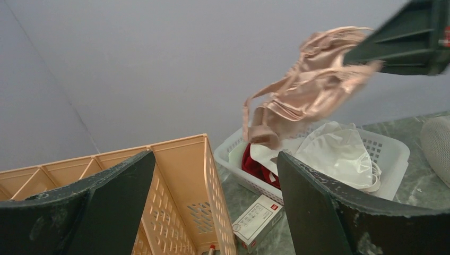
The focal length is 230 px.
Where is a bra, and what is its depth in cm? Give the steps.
Position in the image: (313, 85)
Opposite edges: (243, 139), (366, 36)
Size in the image = sqrt((366 - 243)^2 + (139 - 36)^2) = 160 px
True size: about 19.5 cm
Depth = focal length * true size / size in the image = 230 * 19.5 / 160 = 28.0 cm
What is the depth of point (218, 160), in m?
0.530
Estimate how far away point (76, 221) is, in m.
0.071
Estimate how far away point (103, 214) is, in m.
0.087
